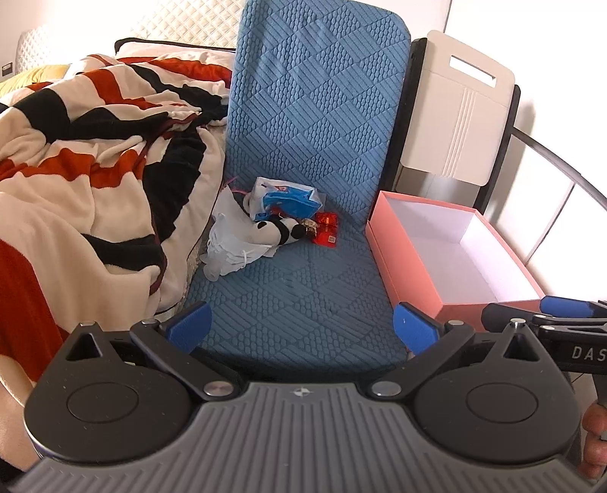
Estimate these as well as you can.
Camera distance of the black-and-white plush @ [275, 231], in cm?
55.2 cm
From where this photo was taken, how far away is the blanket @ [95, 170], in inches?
13.2 in
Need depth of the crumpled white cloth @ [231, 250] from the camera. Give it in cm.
50.8 cm
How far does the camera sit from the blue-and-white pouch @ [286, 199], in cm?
58.5 cm
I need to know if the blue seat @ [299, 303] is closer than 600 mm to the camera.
yes
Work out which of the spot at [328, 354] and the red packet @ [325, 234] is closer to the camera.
the spot at [328, 354]
